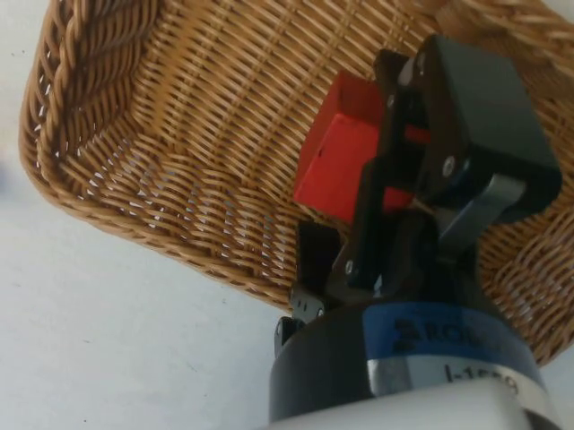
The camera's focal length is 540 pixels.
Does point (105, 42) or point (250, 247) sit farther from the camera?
point (250, 247)
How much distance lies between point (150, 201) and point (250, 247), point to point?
5.9 cm
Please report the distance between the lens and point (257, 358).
42.8 cm
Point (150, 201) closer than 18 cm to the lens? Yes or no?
no
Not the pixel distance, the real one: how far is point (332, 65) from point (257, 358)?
24.8 cm
